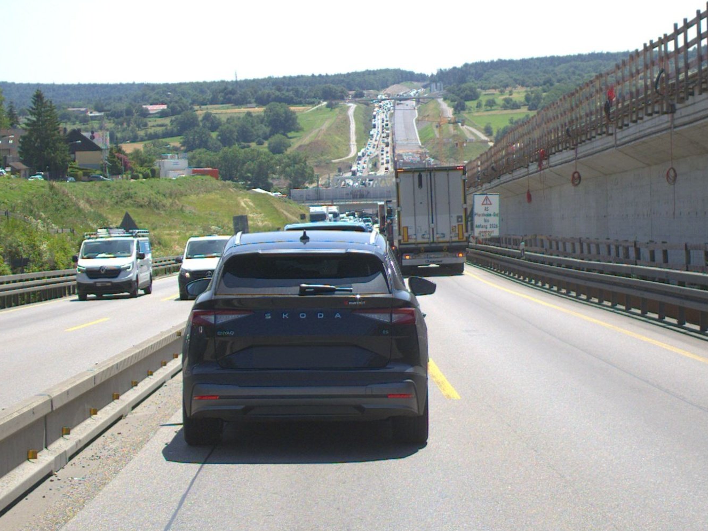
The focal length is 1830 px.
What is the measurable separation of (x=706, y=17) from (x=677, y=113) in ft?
14.6

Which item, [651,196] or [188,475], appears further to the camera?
[651,196]

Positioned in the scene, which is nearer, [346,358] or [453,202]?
[346,358]

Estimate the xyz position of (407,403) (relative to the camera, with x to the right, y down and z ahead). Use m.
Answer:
(0.37, 0.94, 12.53)

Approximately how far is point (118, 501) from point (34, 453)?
71cm

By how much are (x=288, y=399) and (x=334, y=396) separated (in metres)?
0.32

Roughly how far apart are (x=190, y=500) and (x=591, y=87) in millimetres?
52695

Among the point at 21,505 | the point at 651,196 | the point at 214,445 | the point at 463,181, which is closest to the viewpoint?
the point at 21,505

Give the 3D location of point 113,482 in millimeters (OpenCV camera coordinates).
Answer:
(-1539, 1380, 11725)

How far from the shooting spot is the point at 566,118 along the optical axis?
235 ft

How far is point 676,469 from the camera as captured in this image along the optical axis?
1221cm

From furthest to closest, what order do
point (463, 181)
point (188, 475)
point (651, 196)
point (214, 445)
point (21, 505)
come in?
1. point (463, 181)
2. point (651, 196)
3. point (214, 445)
4. point (188, 475)
5. point (21, 505)

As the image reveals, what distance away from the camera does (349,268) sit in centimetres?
1274

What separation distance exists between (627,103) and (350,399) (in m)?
42.3

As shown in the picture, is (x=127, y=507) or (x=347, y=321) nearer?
(x=127, y=507)

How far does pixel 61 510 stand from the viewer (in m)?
10.5

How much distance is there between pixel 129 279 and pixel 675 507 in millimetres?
47945

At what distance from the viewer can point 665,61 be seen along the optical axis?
46.8 meters

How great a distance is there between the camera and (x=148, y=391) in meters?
17.4

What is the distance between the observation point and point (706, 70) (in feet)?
135

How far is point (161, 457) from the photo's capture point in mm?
12920

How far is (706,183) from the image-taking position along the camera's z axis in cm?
4738

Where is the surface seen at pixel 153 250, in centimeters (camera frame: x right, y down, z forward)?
(-644, -50, 5876)
